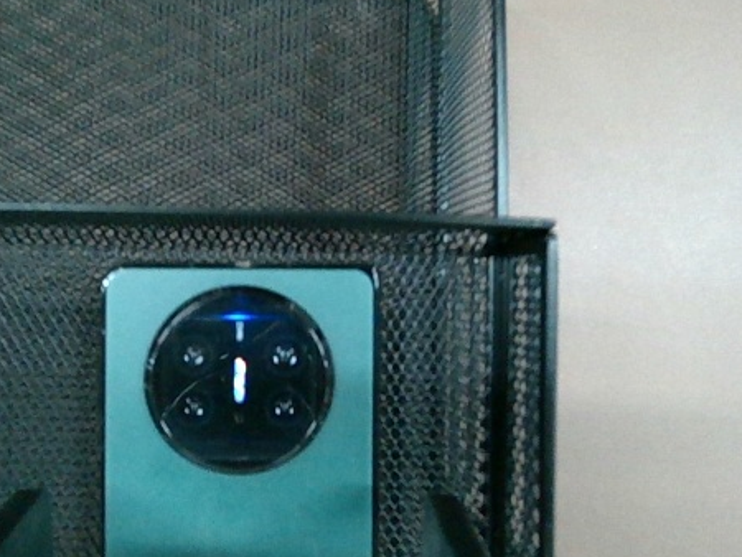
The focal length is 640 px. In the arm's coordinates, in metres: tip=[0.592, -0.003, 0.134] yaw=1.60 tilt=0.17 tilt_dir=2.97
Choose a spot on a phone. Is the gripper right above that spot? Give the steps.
Phone: pixel (241, 541)
Going straight down, the gripper lands at: (242, 509)
Offset right in the image ≈ 0.000 m
Offset up in the image ≈ -0.006 m
Image right, in the arm's axes = (cos(yaw), sin(yaw)) = (cos(1.60), sin(1.60)) = (-0.029, 1.000)
Image up, in the arm's axes = (-sin(yaw), cos(yaw)) = (-1.000, -0.029)
Move = offset right × image right + offset up × image up = 0.000 × (-0.029, 1.000) + (-0.006) × (-1.000, -0.029) = (0.006, 0.000) m
Goal = tip + move = (0.592, -0.003) + (0.006, 0.000) = (0.598, -0.003) m
Length of the move = √(0.006² + 0.000²) = 0.006 m
Lined up (within 0.02 m)? 0.006 < 0.02, so yes
